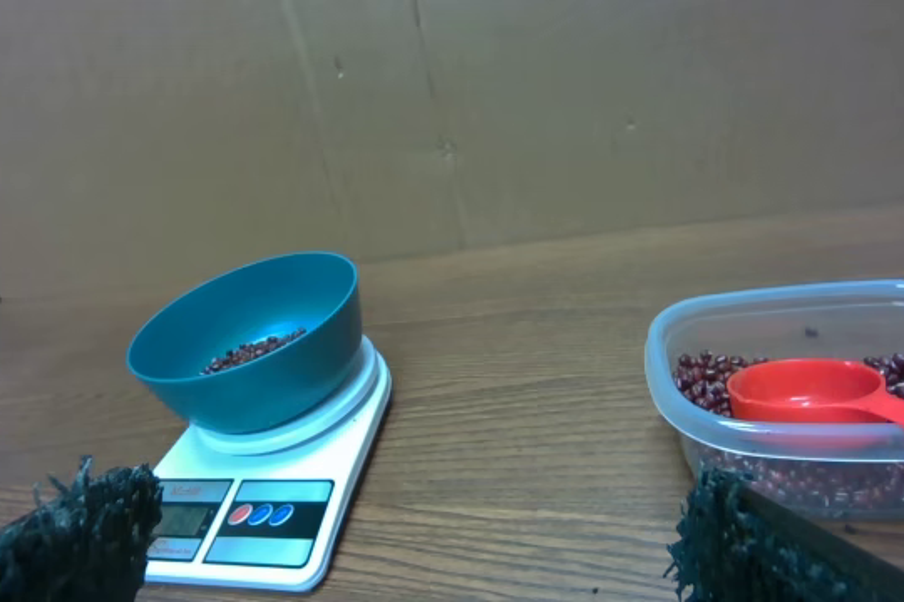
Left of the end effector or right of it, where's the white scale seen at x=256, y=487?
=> Left
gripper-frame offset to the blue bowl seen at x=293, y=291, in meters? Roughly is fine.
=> Left by 0.12 m, then down by 0.12 m, then forward by 0.35 m
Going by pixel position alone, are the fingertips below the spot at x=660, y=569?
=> No
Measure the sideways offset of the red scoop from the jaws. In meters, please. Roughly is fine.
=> Right by 0.19 m
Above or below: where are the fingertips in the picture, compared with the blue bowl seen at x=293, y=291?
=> Below
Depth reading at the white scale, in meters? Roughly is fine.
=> 0.34 m
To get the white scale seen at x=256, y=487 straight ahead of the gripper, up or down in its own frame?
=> Down
